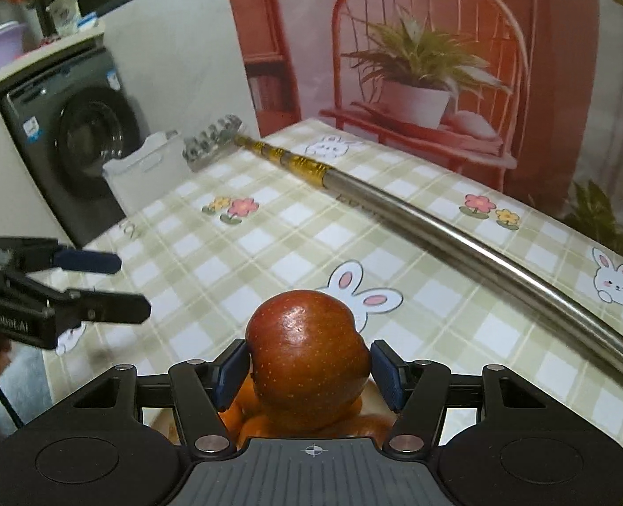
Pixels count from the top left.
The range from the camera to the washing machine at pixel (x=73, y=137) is 1.067 m.
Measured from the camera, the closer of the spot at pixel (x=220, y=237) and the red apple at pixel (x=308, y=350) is the red apple at pixel (x=308, y=350).
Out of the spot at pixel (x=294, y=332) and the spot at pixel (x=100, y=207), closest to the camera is the spot at pixel (x=294, y=332).
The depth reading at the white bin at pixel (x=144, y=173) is 1.071 m.
